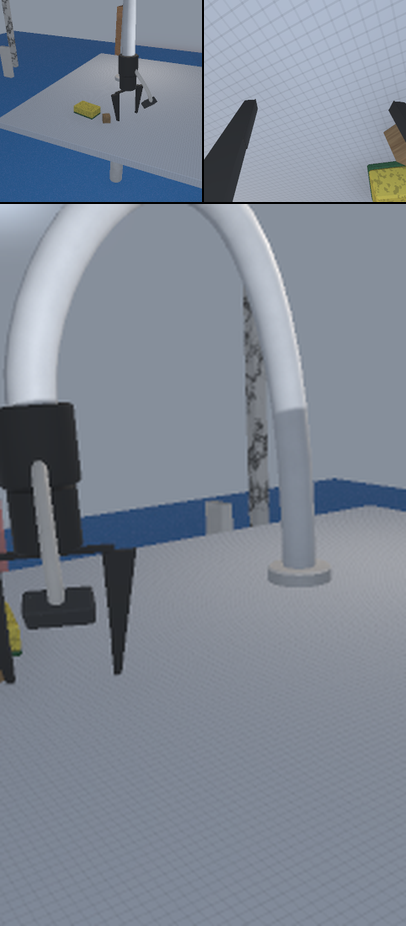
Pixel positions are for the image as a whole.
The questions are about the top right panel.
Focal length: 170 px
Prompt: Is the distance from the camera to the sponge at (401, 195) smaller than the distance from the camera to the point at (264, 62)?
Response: No.

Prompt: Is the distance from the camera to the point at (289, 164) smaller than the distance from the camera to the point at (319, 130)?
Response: No.

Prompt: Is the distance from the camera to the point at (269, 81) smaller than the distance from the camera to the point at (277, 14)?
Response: No.

